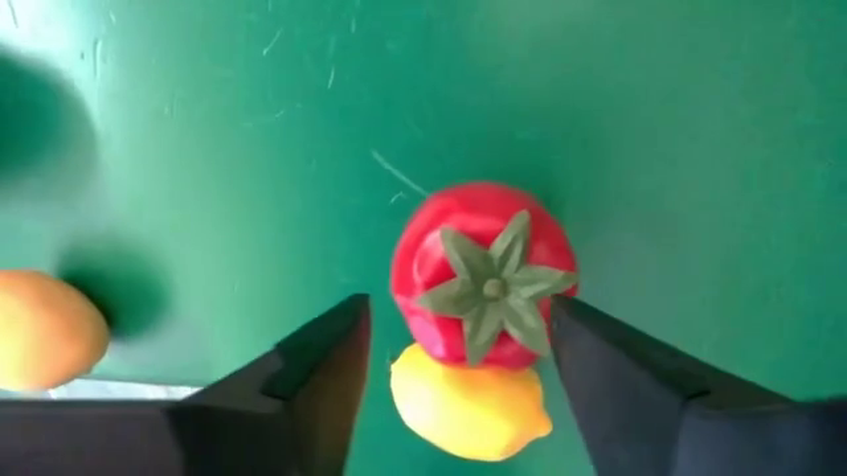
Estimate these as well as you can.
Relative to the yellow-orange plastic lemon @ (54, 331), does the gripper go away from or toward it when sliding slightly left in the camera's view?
toward
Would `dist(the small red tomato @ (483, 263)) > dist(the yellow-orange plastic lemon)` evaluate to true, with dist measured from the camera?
no
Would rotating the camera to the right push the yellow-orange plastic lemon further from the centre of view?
yes
